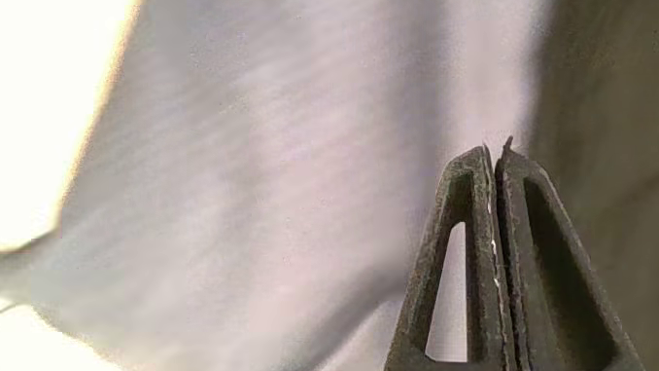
- true distance point (387, 152) to point (605, 170): 4.1 inches
- point (329, 171) camera depth: 10.6 inches
- point (605, 170) camera range: 10.9 inches
- Euclidean point (194, 81)–point (67, 299): 4.7 inches
- measured depth of point (254, 264): 11.1 inches
